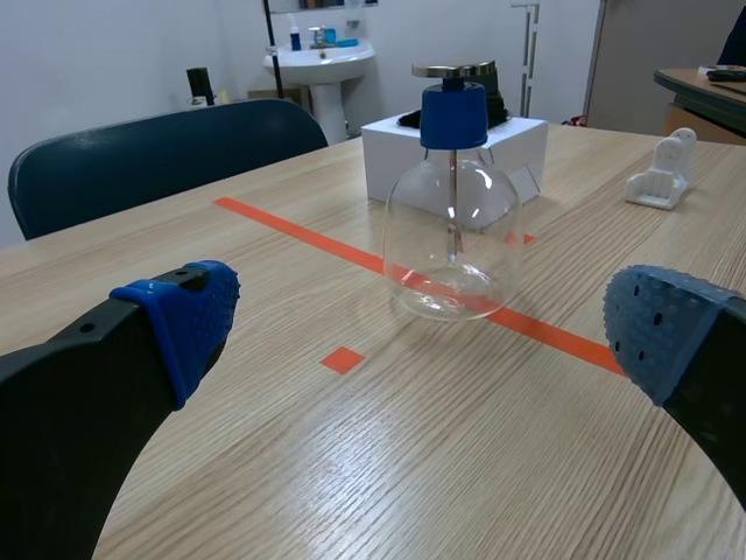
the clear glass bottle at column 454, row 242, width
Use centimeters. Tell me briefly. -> 8.3 cm, roughly.
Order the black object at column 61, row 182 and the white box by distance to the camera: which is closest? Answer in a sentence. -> The white box is closest.
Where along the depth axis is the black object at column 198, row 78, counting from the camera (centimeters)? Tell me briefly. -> About 177.1 cm from the camera.
